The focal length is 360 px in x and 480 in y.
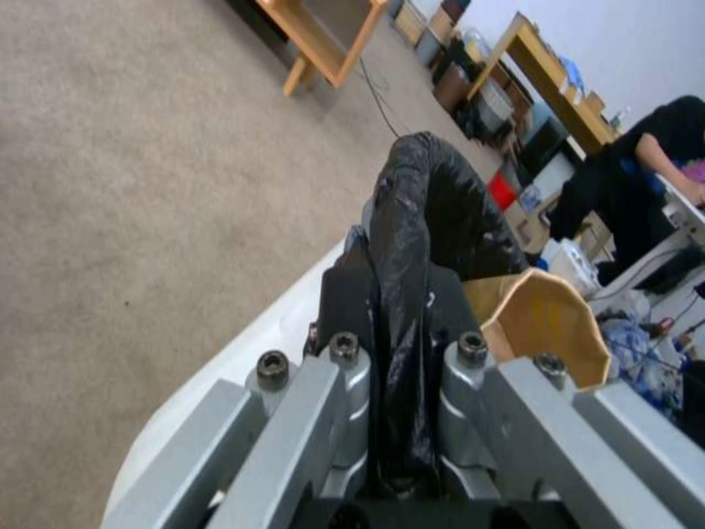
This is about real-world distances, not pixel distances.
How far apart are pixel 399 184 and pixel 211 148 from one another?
0.896 meters

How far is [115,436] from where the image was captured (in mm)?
486

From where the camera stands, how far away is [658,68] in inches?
134.62

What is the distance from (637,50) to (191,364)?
176.04 inches

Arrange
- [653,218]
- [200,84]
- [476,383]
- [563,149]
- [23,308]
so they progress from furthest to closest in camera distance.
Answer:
[563,149], [653,218], [200,84], [23,308], [476,383]

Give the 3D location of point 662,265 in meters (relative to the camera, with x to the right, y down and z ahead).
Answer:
(1.746, 0.007, 2.000)

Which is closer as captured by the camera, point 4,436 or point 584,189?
point 4,436

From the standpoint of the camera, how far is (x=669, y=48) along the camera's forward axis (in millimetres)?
3351

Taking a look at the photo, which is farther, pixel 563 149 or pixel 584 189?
pixel 563 149

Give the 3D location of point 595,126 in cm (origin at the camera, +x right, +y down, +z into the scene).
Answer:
(204.6, -87.0, 298.9)

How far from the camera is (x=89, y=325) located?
20.93 inches

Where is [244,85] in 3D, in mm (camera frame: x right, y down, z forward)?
(-358, -441, 1169)

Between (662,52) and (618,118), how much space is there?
89.4 cm

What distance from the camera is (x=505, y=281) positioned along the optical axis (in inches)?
8.27

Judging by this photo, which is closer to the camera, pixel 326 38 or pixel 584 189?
pixel 326 38

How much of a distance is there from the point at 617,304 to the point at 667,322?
1.275 m

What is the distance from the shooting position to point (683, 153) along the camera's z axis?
75.96 inches

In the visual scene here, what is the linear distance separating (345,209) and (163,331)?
69.3cm

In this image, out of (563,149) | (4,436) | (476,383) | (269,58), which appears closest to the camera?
(476,383)

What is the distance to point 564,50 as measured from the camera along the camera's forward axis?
363.3cm

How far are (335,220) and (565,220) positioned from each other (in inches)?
65.45

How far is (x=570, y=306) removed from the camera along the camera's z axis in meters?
0.223

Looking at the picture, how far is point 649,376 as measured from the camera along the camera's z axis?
219.7 cm
